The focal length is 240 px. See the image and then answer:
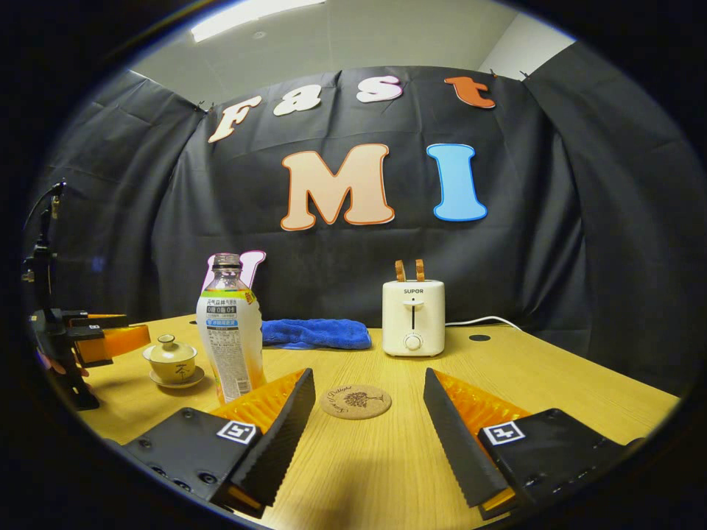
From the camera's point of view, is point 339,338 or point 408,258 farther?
point 408,258

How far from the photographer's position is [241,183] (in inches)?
33.38

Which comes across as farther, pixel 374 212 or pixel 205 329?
pixel 374 212

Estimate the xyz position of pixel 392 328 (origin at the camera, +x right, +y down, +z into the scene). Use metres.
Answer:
(0.076, 0.145, 0.453)

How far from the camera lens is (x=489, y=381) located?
0.931ft

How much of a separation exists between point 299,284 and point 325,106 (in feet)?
2.848

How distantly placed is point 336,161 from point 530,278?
79.2cm

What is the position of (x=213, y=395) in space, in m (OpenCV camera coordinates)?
(-0.205, 0.207, 0.246)

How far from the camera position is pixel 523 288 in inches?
23.35

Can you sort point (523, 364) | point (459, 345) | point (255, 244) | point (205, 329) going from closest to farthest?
point (205, 329) < point (523, 364) < point (459, 345) < point (255, 244)

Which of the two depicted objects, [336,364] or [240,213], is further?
[240,213]

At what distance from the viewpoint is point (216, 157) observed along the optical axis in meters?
0.915

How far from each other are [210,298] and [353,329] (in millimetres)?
444

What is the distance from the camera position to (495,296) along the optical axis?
0.620 metres

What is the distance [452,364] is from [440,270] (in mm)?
359

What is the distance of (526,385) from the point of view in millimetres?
239

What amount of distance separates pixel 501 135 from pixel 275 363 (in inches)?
40.77

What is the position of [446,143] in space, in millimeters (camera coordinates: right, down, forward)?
(309, -480, 667)

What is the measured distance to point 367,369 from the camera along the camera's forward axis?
0.397 m

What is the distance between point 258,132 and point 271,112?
148 mm

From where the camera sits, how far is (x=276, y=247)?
2.610 feet

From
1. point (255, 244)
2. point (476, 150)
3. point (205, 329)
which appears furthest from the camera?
point (255, 244)

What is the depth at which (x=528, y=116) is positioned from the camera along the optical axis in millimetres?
553
